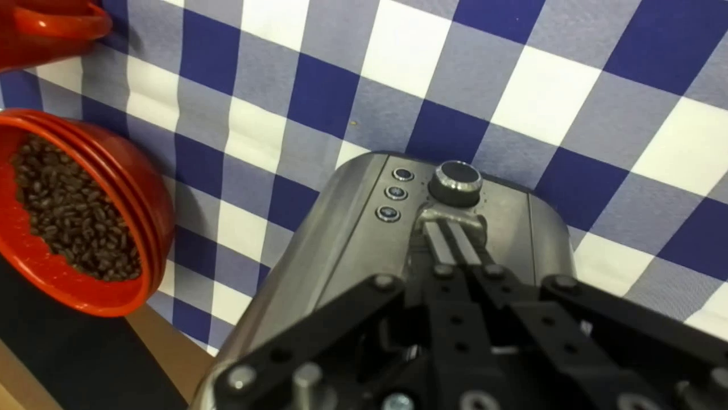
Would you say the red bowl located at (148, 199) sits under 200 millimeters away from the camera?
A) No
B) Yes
A) No
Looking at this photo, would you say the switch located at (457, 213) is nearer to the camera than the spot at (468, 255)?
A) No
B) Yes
A) No
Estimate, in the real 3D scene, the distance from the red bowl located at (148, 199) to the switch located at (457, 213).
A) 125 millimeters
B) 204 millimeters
B) 204 millimeters
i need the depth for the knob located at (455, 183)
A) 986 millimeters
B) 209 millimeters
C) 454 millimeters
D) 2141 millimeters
B) 209 millimeters
